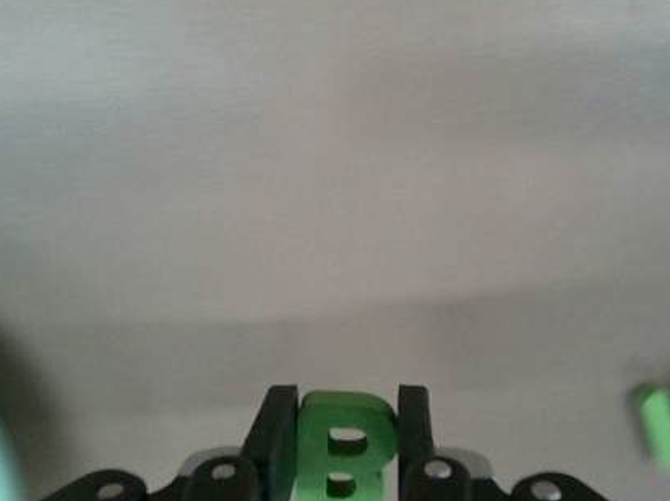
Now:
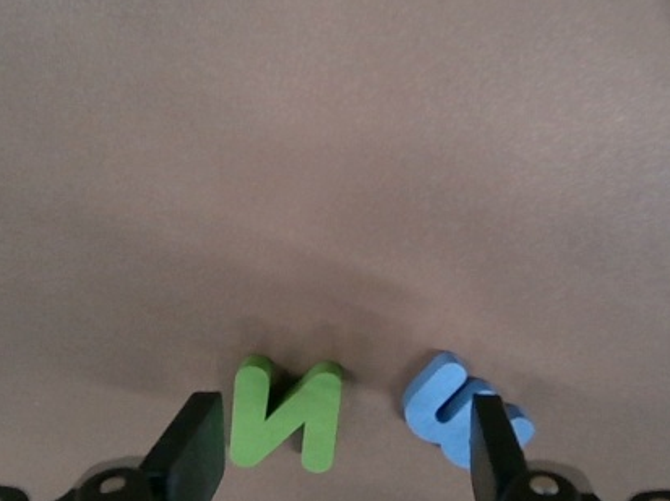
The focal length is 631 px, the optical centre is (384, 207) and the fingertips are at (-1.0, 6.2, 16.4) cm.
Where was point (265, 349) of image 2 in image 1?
[650, 377]
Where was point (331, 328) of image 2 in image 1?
out of view
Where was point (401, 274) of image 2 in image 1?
out of view
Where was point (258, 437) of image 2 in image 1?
out of view
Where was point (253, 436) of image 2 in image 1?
out of view
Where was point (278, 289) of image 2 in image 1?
[641, 330]
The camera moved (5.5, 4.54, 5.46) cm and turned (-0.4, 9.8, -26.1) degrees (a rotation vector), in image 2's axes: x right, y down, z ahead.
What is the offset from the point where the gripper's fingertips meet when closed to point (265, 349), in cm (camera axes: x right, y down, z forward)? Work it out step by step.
In image 1: (650, 377)
Lens distortion: small
With the camera's turn undone = (650, 377) rotated by (0.4, -9.8, 26.1) degrees = (439, 437)
Parallax in x = 439 - 265 = 174 px
Pixels from centre = 439 - 384 = 55 px
Depth = (focal length * move right - pixels from centre * move ahead) / parallax = (631 * 5.5 - 55 * 5.46) / 174 = (3470.5 - 300.3) / 174 = 3170.2 / 174 = 18.2 cm
Right of the camera = (x - centre x) * depth / focal length = (265 - 384) * 18.2 / 631 = -3.4 cm
Down from the camera = (y - centre y) * depth / focal length = (349 - 207) * 18.2 / 631 = 4.1 cm
Offset = (right, down, depth) - fingertips = (-3.4, 4.1, 18.2) - (-1.0, 6.2, 16.4) = (-2.4, -2.1, 1.8) cm
Between the fingers? no
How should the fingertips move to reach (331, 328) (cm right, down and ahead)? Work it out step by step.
In image 1: out of view, so can't triangulate
Depth: about 18.1 cm
Right of the camera = (x - centre x) * depth / focal length = (331 - 384) * 18.1 / 631 = -1.5 cm
Down from the camera = (y - centre y) * depth / focal length = (328 - 207) * 18.1 / 631 = 3.5 cm
Offset = (right, down, depth) - fingertips = (-1.5, 3.5, 18.1) - (-1.0, 6.2, 16.4) = (-0.5, -2.7, 1.7) cm
Between the fingers? no
